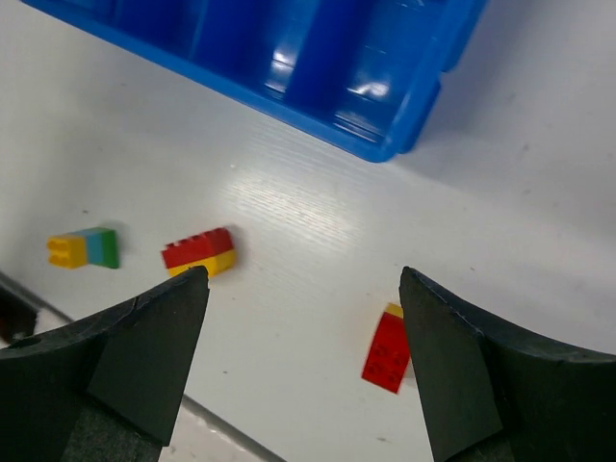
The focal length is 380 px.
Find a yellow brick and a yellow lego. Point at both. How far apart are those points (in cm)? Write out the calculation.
Yellow brick: at (392, 308), depth ≈ 31.5 cm
Yellow lego: at (67, 247), depth ≈ 38.6 cm
Difference in the image plane ≈ 32.2 cm
Depth difference = 38.6 − 31.5 = 7.1 cm
Distance = √(difference in the image plane² + depth difference²) = √(32.2² + 7.1²) = 33.0 cm
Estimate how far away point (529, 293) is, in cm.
27.7
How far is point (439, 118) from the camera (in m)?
0.278
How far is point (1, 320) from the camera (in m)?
0.541
